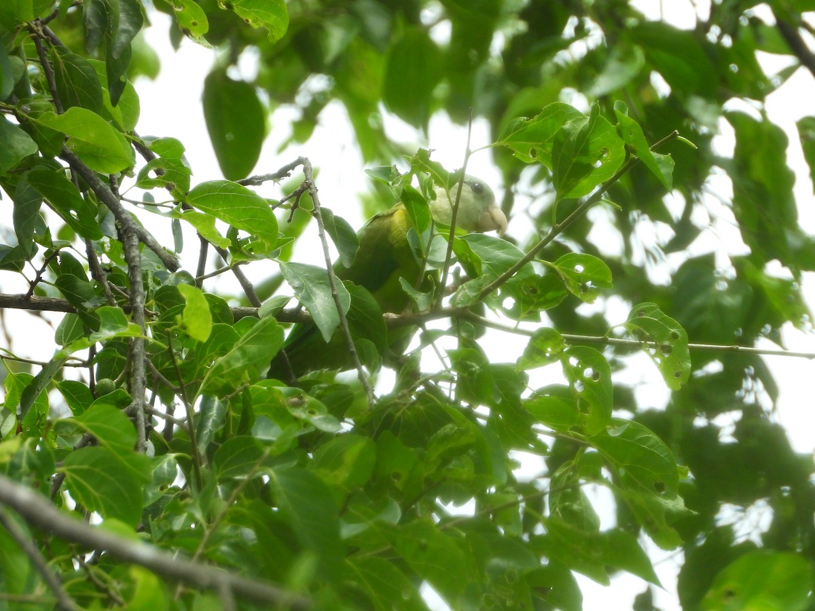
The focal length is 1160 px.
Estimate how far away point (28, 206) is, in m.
0.70
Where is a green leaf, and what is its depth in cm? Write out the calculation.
Location: (595, 550)
Edges: (542, 538), (653, 567)
Span in the image = √((653 − 542)² + (567 − 538)²) = 115 px
True span ≈ 5.6 cm
Depth = focal length × true span / span in the image = 1160 × 5.6 / 115 = 56.5 cm
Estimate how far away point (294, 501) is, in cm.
51.0
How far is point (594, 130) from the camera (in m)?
0.65
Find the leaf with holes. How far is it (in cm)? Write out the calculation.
Location: (589, 385)
Edges: (578, 345), (602, 430)
Span in the image = √((602 − 578)² + (430 − 345)²) = 88 px
True span ≈ 5.0 cm
Depth = focal length × true span / span in the image = 1160 × 5.0 / 88 = 65.9 cm
